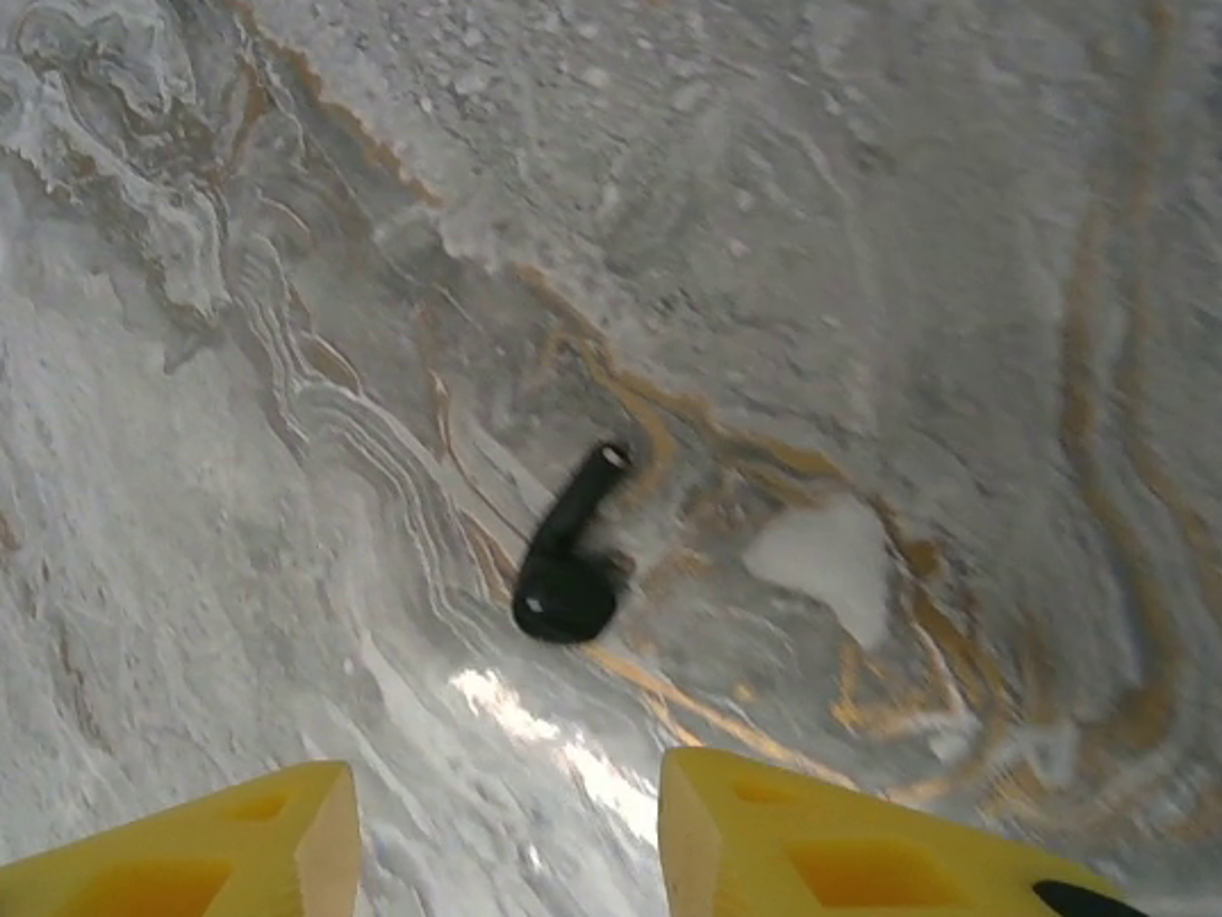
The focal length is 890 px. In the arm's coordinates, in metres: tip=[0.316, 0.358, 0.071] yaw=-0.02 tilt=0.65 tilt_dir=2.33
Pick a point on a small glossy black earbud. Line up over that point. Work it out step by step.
Small glossy black earbud: pixel (567, 588)
Spot straight below the gripper: (662, 681)
Offset right in the picture: about -0.012 m
Offset up in the picture: about 0.015 m
Picture right, in the arm's axes = (cos(yaw), sin(yaw)) = (cos(-0.02), sin(-0.02)) = (1.000, -0.020)
Picture up, in the arm's axes = (-sin(yaw), cos(yaw)) = (0.020, 1.000)
Move = offset right * picture right + offset up * picture up = -0.012 * (1.000, -0.020) + 0.015 * (0.020, 1.000) = (-0.012, 0.015) m
Goal = tip + move = (0.316, 0.358) + (-0.012, 0.015) = (0.304, 0.373) m
Length of the move = sqrt((-0.012)^2 + 0.015^2) = 0.019 m
Lined up to begin with (within 0.02 m)? 0.019 < 0.02, so yes
